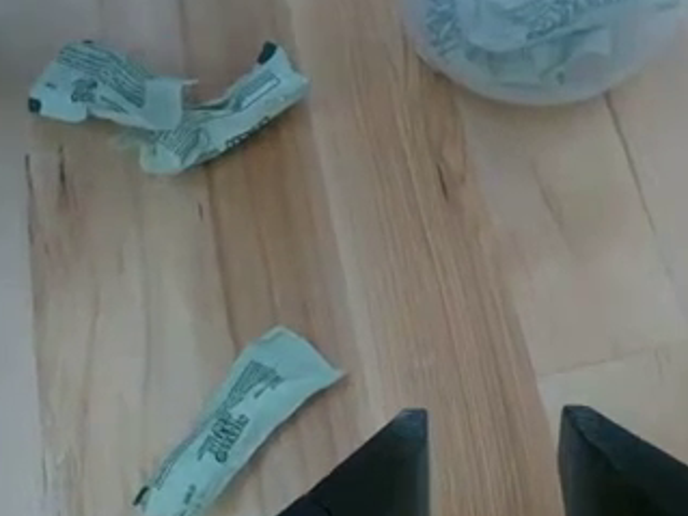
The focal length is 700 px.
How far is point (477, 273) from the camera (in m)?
0.195
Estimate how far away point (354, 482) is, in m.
0.078
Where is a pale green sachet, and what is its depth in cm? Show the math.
Position in the image: (283, 372)
Opposite edges: (142, 513), (310, 345)
Apparent size = sqrt((310 - 142)^2 + (513 - 345)^2) = 238 px
True size: about 5.8 cm
Distance = focal length * true size / apparent size = 700 * 5.8 / 238 = 17.1 cm
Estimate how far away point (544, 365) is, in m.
0.186
